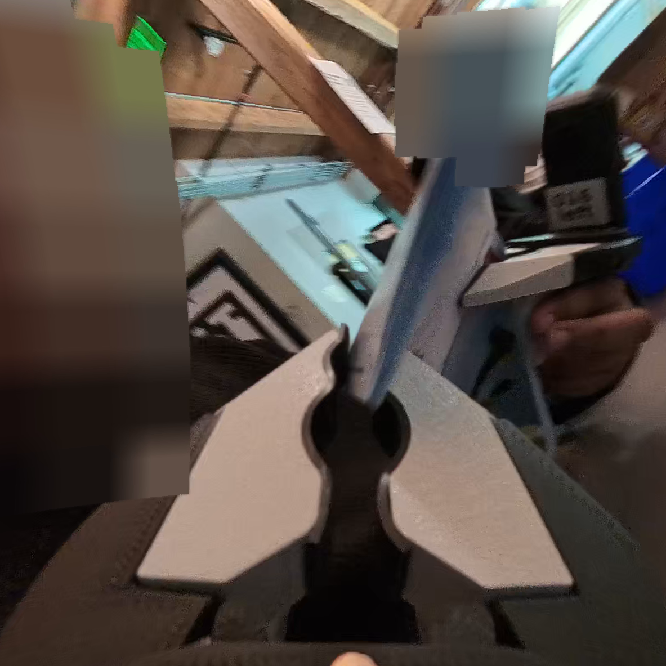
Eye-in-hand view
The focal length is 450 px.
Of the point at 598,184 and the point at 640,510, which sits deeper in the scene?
the point at 598,184
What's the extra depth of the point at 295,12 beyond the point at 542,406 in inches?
roughly 161.5 inches
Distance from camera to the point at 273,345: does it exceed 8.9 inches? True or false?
true
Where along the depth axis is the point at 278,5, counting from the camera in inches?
roughly 155.6 inches
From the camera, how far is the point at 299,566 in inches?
roughly 2.7 inches
